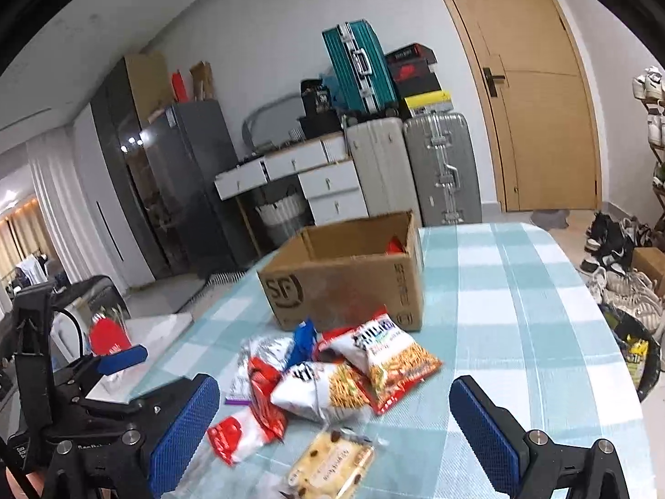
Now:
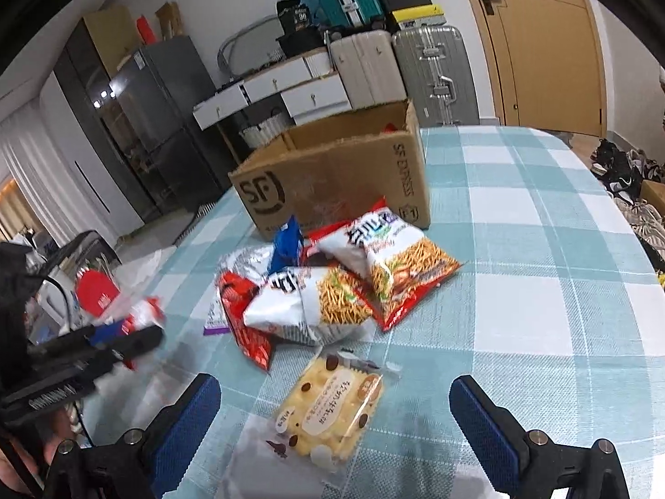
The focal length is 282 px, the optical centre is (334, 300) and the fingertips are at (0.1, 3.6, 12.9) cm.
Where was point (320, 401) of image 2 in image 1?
[324, 464]
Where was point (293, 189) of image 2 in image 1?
[310, 291]
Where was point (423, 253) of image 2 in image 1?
[412, 355]
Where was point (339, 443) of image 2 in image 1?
[338, 495]
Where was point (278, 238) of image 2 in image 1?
[297, 334]
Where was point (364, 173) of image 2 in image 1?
[370, 285]
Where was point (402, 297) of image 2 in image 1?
[393, 389]
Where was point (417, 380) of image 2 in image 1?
[401, 452]
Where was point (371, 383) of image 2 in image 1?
[365, 452]
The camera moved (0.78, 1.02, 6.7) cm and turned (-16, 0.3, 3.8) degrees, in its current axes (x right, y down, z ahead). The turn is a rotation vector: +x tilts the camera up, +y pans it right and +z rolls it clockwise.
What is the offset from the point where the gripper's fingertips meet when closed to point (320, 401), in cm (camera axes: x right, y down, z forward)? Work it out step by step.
Match in image 1: (324, 464)
Lens distortion: too large to triangulate
Depth by eye ≈ 18.6 cm
Right of the camera ≈ -1.0 cm
Down from the camera ≈ 7.0 cm
Offset = (right, down, depth) - fingertips = (-1.0, 7.0, 18.6) - (0.1, 3.6, 12.9) = (-1.1, 3.4, 5.7) cm
Between the fingers? no
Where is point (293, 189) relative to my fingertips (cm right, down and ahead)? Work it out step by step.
Match in image 1: (310, 291)
Lens distortion: too large to triangulate
Depth by eye ≈ 29.5 cm
Right of the camera ≈ -4.7 cm
Down from the camera ≈ -12.4 cm
Offset = (right, down, depth) - fingertips = (-4.7, -12.4, 29.5) - (0.1, 3.6, 12.9) = (-4.8, -16.0, 16.6) cm
Between the fingers? no
